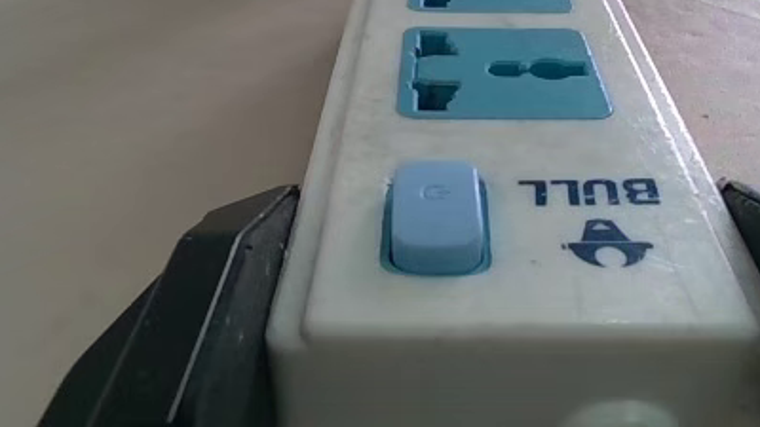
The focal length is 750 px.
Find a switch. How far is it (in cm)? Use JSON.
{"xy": [437, 219], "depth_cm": 8.8}
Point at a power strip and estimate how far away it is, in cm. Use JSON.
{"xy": [521, 287], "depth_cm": 8.4}
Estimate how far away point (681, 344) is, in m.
0.078
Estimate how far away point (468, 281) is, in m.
0.084
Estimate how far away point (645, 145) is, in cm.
10.9
